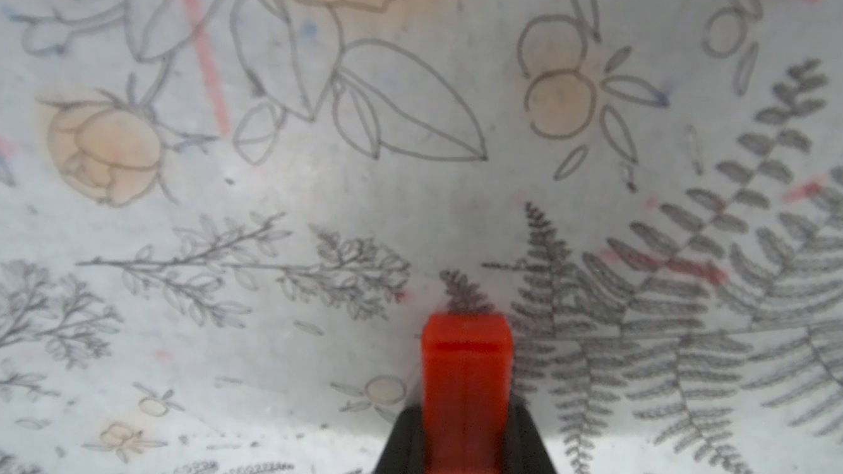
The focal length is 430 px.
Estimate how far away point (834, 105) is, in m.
0.07
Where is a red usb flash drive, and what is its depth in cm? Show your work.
Location: (466, 342)
Endpoints: (423, 420), (506, 420)
Size in the image = 506 − 423 = 83 px
Physical size ≈ 1.6 cm
Distance = focal length × physical size ÷ size in the image = 430 × 1.6 ÷ 83 = 8.3 cm
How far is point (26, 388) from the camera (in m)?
0.09
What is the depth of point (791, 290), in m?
0.08
